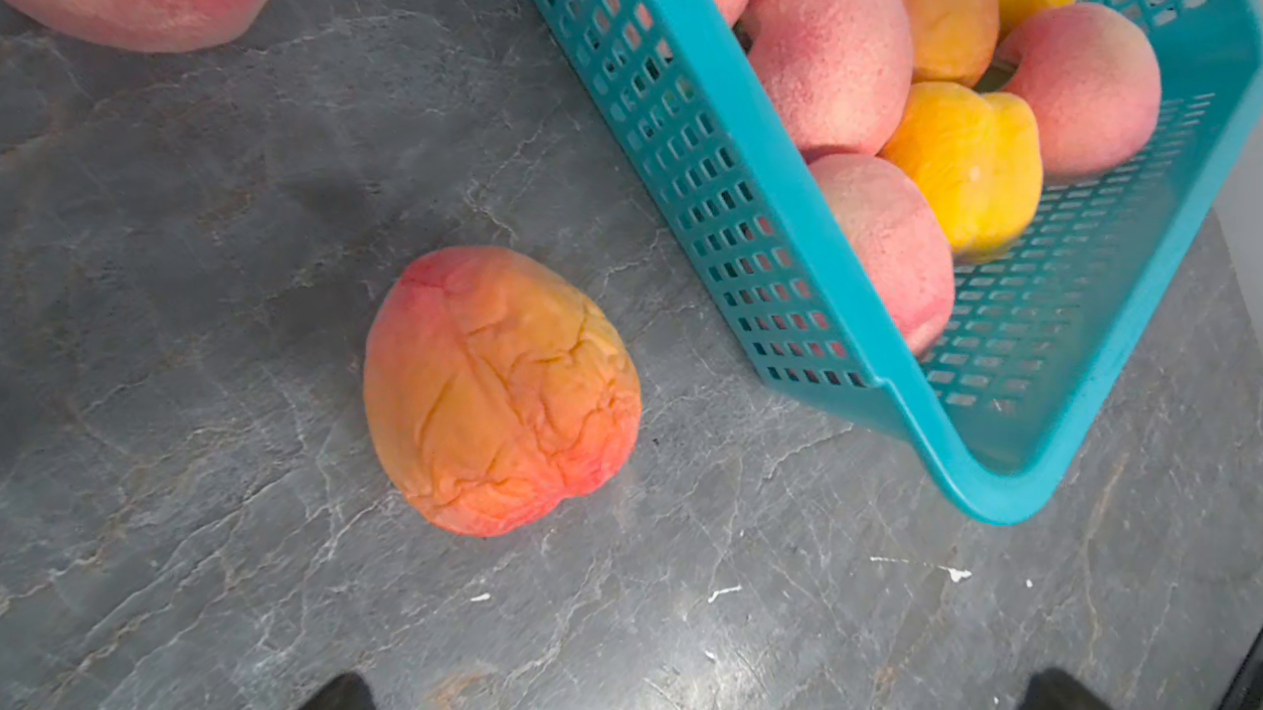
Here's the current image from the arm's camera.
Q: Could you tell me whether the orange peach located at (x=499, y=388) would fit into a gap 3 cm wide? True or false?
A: false
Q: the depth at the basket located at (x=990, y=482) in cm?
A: 18
